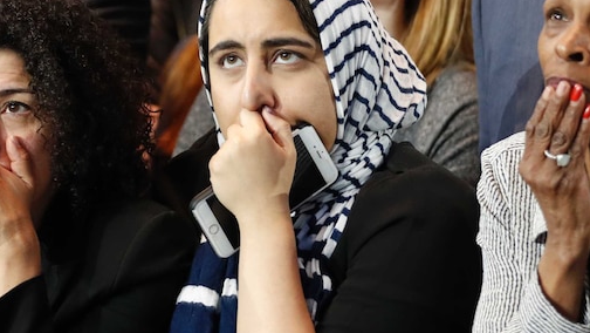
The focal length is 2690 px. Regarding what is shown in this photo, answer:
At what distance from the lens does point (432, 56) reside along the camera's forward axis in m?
5.75

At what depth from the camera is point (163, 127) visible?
21.9 feet

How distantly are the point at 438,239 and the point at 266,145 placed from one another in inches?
11.3

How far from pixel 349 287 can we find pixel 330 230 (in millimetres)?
246

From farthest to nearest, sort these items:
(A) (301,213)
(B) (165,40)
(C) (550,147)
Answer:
1. (B) (165,40)
2. (A) (301,213)
3. (C) (550,147)

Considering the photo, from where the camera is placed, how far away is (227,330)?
4046 mm

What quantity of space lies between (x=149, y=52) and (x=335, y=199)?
3.05 meters

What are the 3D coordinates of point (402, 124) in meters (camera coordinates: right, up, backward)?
(0.17, 0.07, -4.34)

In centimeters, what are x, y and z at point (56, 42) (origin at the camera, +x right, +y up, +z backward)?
(-40, 21, -446)

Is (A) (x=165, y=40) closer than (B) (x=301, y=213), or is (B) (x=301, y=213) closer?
(B) (x=301, y=213)

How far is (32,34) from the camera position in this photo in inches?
174

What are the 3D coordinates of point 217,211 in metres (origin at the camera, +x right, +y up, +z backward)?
(-0.12, -0.07, -4.13)

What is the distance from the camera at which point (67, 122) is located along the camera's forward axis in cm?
439

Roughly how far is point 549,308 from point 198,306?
745 mm

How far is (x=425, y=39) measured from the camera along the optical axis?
5.77 meters

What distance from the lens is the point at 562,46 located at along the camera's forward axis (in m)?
3.79

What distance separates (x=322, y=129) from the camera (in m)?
4.17

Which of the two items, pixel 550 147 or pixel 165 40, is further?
pixel 165 40

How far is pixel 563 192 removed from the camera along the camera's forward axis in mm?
3543

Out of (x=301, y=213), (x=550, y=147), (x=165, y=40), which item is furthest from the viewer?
(x=165, y=40)

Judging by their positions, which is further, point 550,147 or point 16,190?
point 16,190

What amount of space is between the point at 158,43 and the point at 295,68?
3.56 meters

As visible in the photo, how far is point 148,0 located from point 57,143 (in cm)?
234
